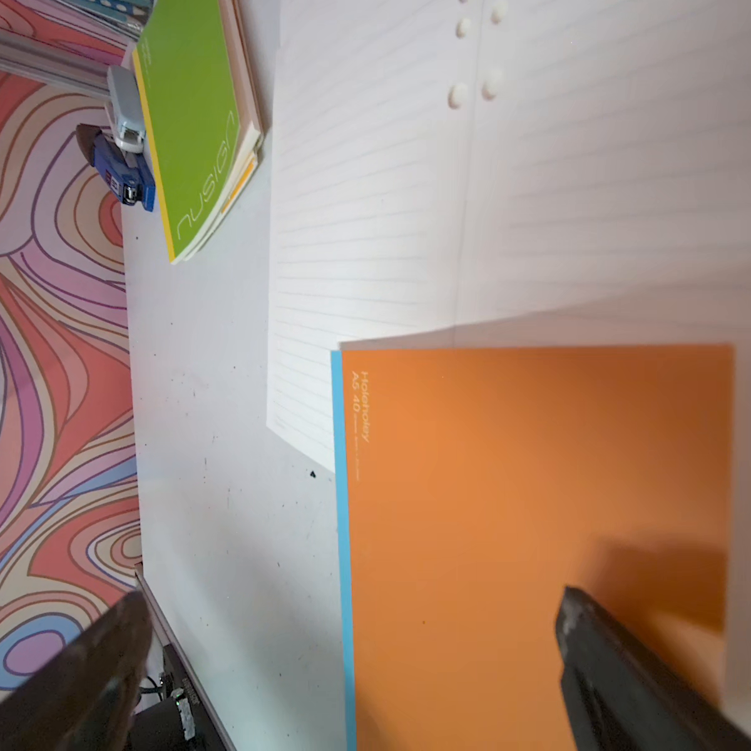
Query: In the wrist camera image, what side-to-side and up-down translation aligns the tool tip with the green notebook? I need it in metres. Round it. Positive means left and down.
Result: [0.13, -0.15]
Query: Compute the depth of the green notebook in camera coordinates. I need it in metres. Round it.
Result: 0.32
